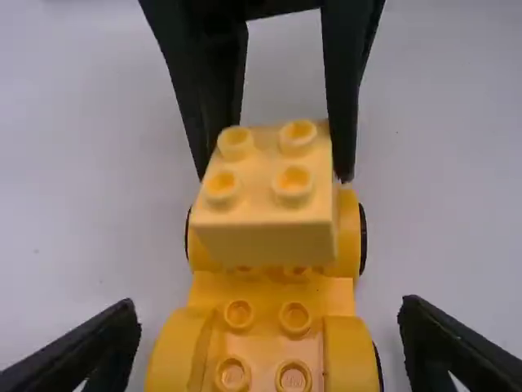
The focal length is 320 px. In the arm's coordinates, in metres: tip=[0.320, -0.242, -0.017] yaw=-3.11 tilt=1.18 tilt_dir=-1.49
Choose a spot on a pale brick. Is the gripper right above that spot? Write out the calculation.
Pale brick: at (265, 242)
Going straight down, the gripper lands at: (269, 314)
Offset right in the picture ≈ 0.002 m
Offset up in the picture ≈ 0.010 m
Picture right, in the arm's axes = (cos(yaw), sin(yaw)) = (cos(-3.11), sin(-3.11)) = (-1.000, -0.032)
Picture up, in the arm's axes = (-sin(yaw), cos(yaw)) = (0.032, -1.000)
Move = offset right × picture right + offset up × picture up = 0.002 × (-1.000, -0.032) + 0.010 × (0.032, -1.000) = (-0.002, -0.010) m
Goal = tip + move = (0.320, -0.242) + (-0.002, -0.010) = (0.318, -0.252) m
Length of the move = √((-0.002)² + (-0.010)²) = 0.010 m
Lined up (within 0.02 m)? 0.010 < 0.02, so yes
